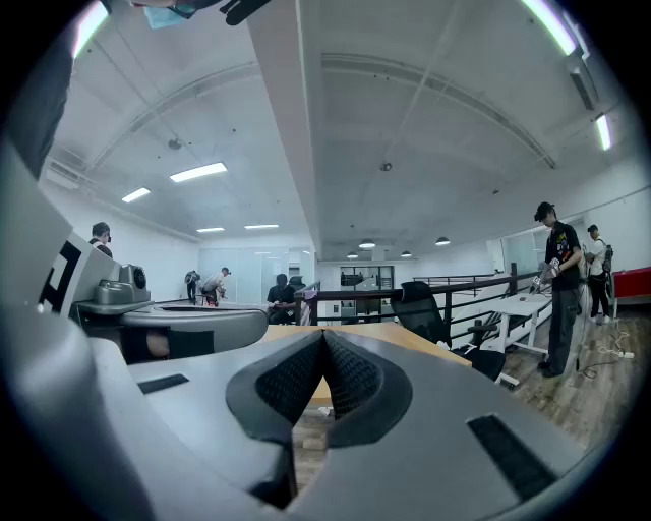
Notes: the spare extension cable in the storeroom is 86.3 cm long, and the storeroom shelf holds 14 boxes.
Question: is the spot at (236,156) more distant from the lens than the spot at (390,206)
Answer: no

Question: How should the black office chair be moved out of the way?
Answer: Hold it by the backrest and move it slowly, keeping clear of the railing and the tables.

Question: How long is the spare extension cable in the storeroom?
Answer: The spare extension cable is 86.3 cm long.

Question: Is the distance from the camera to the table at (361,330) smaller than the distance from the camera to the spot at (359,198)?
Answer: yes

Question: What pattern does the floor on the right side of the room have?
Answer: Wood grain planks

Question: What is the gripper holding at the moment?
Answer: Nothing

